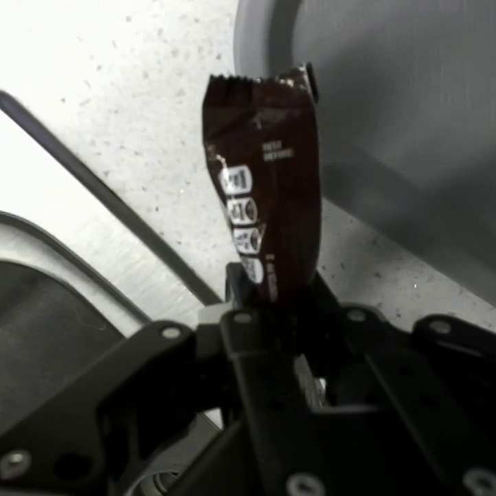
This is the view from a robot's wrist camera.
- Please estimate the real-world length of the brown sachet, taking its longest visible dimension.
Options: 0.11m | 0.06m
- 0.06m
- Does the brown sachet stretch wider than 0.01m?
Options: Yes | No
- Yes
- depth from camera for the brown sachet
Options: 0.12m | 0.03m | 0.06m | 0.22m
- 0.12m
